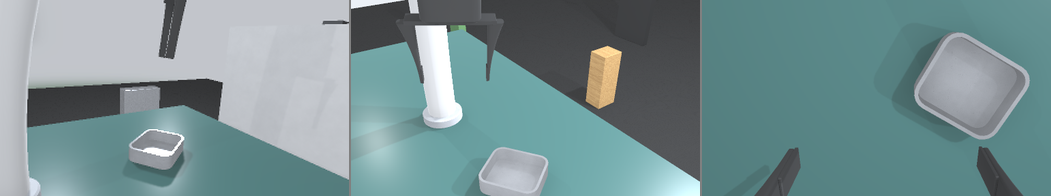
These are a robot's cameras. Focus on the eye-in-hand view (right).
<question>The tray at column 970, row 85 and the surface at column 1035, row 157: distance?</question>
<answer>about 13.1 cm</answer>
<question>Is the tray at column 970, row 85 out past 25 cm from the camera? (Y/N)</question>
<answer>Y</answer>
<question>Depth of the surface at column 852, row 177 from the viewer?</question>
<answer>about 39.4 cm</answer>
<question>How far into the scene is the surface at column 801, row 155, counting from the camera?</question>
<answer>about 39.4 cm</answer>
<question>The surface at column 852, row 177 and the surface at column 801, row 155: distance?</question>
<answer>about 7.4 cm</answer>
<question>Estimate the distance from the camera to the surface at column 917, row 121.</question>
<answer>about 36.5 cm</answer>
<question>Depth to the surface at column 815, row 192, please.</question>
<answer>about 40.6 cm</answer>
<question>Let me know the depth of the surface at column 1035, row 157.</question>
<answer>about 36.0 cm</answer>
